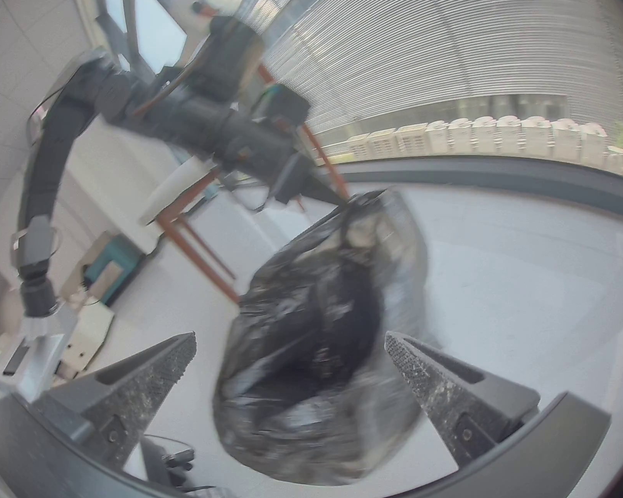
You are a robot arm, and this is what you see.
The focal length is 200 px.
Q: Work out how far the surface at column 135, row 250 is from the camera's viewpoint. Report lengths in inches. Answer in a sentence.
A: In camera coordinates, the surface at column 135, row 250 has a depth of 91.5 inches.
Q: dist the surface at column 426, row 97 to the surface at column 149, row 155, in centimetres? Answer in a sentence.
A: The actual distance between the surface at column 426, row 97 and the surface at column 149, row 155 is close to 321.5 centimetres.
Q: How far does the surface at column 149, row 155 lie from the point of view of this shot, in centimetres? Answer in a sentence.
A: The z-distance from the camera to the surface at column 149, row 155 is 210.7 centimetres.
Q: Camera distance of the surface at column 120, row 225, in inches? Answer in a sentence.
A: From the viewpoint of this photo, the surface at column 120, row 225 is 78.5 inches away.
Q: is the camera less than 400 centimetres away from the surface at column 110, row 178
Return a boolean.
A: true
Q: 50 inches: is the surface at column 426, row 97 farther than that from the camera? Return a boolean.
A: false
